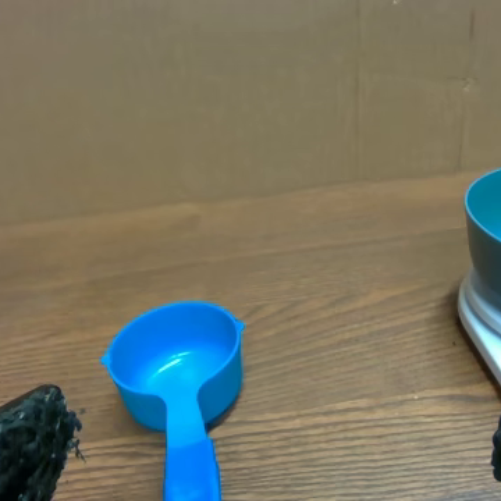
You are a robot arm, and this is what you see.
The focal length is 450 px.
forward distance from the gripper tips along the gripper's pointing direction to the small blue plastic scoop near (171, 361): 19.1 cm
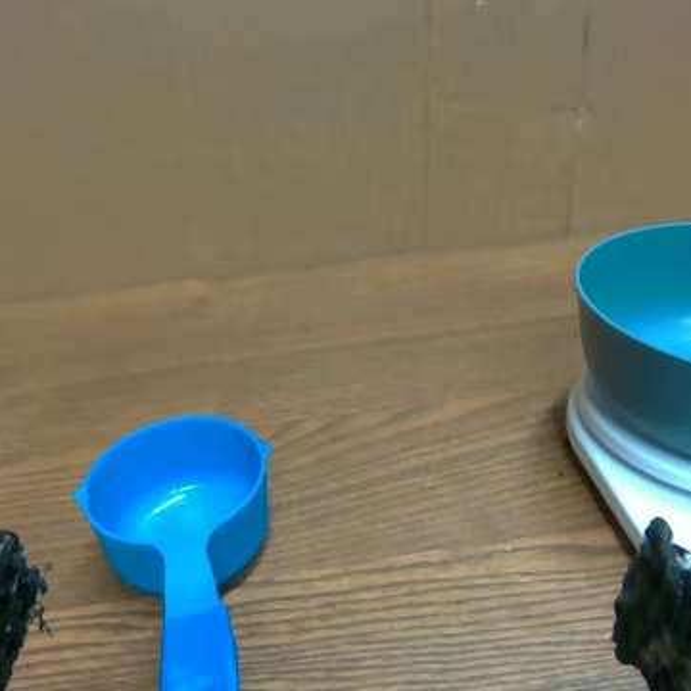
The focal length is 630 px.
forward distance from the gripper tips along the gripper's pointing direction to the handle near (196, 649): 7.5 cm
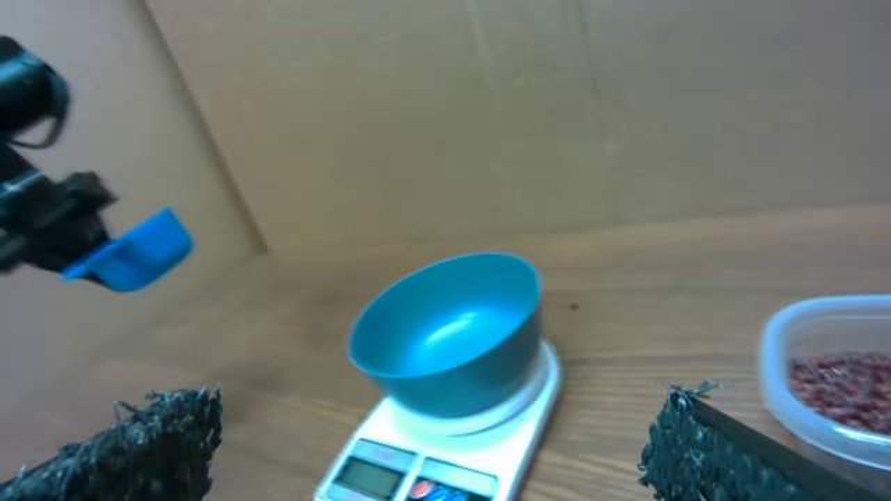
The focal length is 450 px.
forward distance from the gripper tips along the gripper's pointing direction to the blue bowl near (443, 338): 29.1 cm
